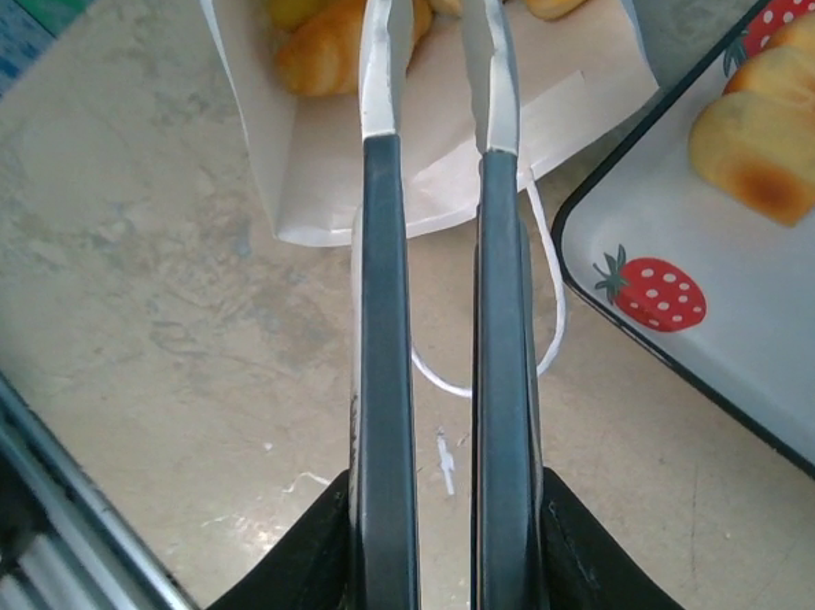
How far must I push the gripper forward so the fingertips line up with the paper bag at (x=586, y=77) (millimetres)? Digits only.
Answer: 208
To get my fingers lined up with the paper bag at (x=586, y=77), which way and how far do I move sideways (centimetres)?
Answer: right by 6.5
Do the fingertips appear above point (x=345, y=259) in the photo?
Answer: no
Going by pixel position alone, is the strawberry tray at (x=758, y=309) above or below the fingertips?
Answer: above
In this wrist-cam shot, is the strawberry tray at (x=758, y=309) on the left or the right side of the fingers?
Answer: right
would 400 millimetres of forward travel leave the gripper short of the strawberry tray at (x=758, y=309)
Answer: no
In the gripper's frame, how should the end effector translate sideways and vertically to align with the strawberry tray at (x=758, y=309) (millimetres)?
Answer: right by 168; down by 59
